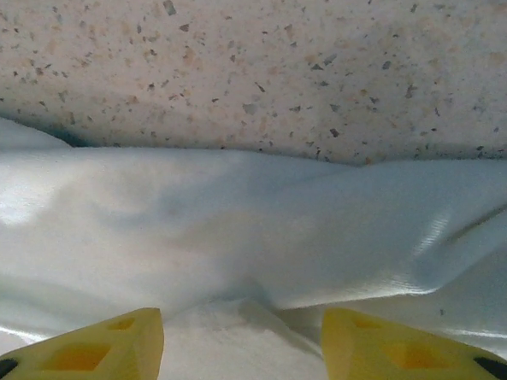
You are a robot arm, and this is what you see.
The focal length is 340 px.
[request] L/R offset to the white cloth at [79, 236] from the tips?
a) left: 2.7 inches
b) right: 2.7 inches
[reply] a)
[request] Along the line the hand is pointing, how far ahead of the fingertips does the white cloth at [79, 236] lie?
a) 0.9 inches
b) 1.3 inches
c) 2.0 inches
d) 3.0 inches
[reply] c)
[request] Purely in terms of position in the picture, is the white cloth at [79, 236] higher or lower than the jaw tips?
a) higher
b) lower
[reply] a)
